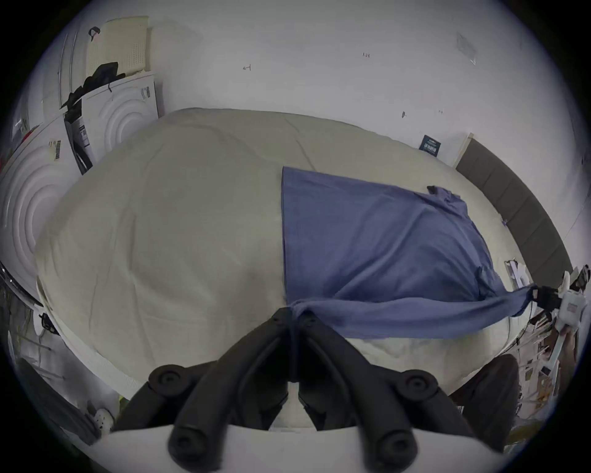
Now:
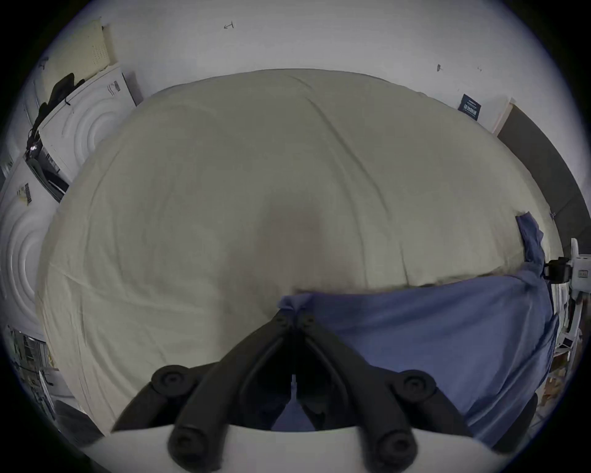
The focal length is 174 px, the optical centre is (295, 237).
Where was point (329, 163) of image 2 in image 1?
[302, 171]
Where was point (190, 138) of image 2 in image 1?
[228, 150]
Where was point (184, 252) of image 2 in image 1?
[235, 193]
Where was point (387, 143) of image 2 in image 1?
[336, 166]
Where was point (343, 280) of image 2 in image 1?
[304, 206]
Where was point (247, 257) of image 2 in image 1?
[266, 196]
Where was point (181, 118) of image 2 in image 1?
[216, 137]
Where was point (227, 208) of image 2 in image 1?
[256, 181]
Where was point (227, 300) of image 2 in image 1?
[256, 208]
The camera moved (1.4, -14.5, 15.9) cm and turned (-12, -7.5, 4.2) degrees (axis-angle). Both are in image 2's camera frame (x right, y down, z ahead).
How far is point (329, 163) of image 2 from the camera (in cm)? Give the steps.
Same point in image 1: (302, 171)
Lens distortion: small
Without the rotation = (302, 171) rotated by (12, 7.5, -4.2) degrees = (320, 122)
Disparity in y = 122 - 163 = -41 px
Pixels from centre = 122 - 237 = -115 px
Depth = (focal length · move down - pixels from centre · move ahead) / disparity = (174 · (-14.5) - (-115) · 15.9) / (-41) = (-2523 - (-1828.5)) / (-41) = -694.5 / (-41) = 16.9 cm
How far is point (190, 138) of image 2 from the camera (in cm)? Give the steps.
Same point in image 1: (228, 150)
Lens distortion: too large to triangulate
Estimated depth ≈ 20.2 cm
